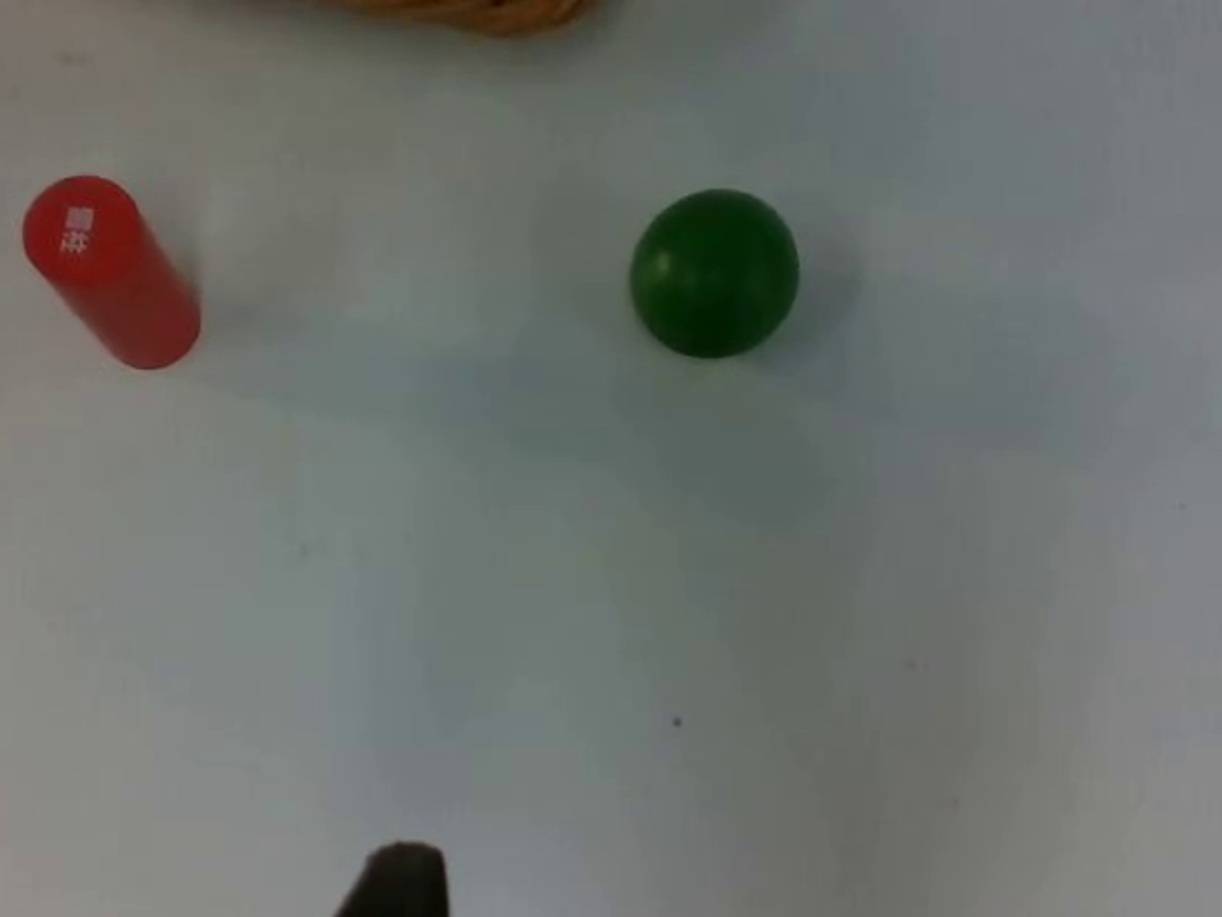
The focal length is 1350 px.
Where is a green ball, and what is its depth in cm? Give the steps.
Location: (713, 272)
Edges: (628, 274), (800, 274)
Size in pixels = 800 - 628 = 172 px
Real size ~ 4.5 cm
Distance = focal length * real size / size in pixels = 1350 * 4.5 / 172 = 35.3 cm
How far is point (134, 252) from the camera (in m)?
0.34
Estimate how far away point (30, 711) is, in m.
0.37
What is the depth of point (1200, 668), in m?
0.36
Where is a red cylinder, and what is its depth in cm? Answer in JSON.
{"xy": [110, 272], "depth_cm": 33.3}
